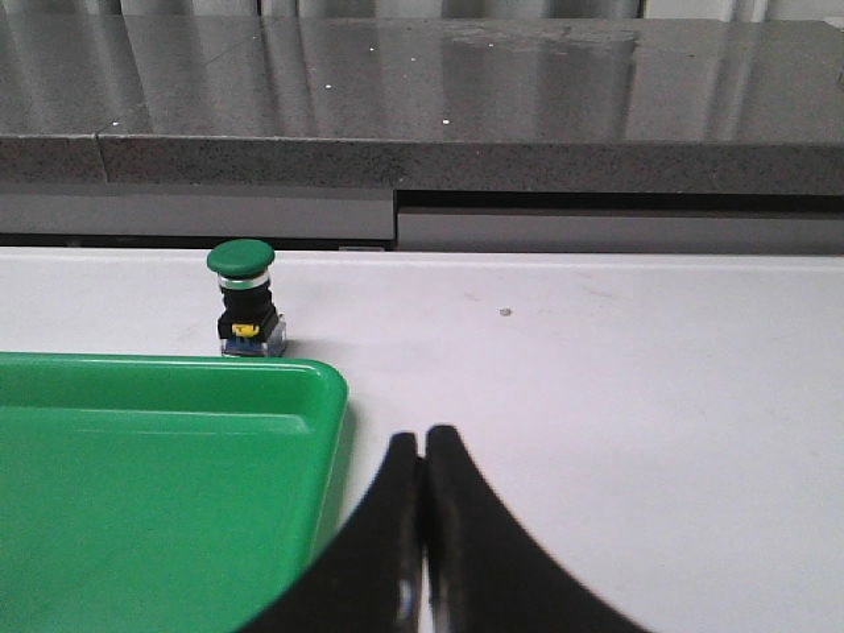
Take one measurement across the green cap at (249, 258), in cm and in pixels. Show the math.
Actual size ≈ 3.7 cm
Edges: (207, 258), (273, 258)
Size in pixels = 273 - 207 = 66 px
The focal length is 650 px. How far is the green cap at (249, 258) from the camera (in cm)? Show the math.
Depth = focal length * actual size / size in pixels = 650 * 3.7 / 66 = 36.4 cm
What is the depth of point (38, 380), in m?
0.372
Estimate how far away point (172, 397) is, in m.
0.370
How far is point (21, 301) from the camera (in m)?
0.480
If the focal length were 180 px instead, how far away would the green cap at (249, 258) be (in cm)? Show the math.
Depth = focal length * actual size / size in pixels = 180 * 3.7 / 66 = 10.1 cm
